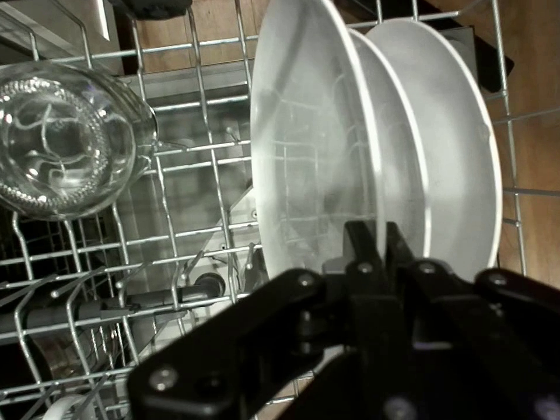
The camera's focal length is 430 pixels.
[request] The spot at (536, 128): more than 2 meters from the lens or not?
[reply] No
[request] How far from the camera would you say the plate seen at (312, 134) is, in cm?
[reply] Around 24.4 centimeters
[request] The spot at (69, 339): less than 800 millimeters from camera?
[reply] Yes
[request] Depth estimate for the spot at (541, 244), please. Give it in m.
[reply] Around 0.982 meters
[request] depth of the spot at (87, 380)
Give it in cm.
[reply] Around 38.1 centimeters
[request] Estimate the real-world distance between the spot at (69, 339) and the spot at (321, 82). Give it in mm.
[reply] Around 320 millimeters
